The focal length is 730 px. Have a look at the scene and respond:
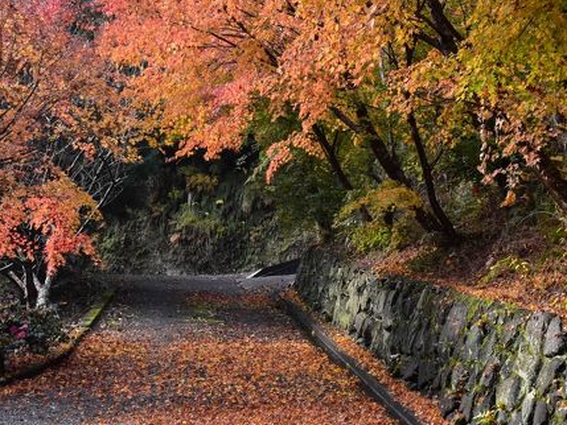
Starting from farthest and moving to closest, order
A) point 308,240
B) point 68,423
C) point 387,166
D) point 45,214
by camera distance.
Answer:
point 308,240, point 45,214, point 387,166, point 68,423

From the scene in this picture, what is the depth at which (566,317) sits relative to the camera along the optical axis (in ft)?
20.6

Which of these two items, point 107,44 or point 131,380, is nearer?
point 131,380

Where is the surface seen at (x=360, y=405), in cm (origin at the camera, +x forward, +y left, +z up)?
(910, -96, -241)

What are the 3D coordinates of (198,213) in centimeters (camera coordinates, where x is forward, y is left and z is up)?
(2888, 334, -2)

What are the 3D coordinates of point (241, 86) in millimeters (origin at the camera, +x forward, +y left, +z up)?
(12274, 714, 2134)

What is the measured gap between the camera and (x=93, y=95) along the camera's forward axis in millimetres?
13184

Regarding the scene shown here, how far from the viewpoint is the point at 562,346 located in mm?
5965

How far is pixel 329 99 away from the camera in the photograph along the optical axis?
34.1 feet

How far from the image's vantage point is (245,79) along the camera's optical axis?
40.2 feet

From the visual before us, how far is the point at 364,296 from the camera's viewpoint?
503 inches

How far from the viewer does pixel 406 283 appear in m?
10.7

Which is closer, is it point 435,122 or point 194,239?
point 435,122

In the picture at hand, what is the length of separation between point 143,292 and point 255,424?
43.9 feet

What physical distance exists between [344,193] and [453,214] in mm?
4745

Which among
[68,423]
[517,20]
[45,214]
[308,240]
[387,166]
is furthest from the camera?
[308,240]

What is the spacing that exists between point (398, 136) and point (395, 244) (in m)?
2.04

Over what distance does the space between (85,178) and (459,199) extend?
12.5 m

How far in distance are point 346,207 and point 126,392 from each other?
479cm

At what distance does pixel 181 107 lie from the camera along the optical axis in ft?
44.2

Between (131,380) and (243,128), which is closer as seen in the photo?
(131,380)

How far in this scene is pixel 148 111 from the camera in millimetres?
18888

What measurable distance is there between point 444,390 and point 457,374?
1.16ft
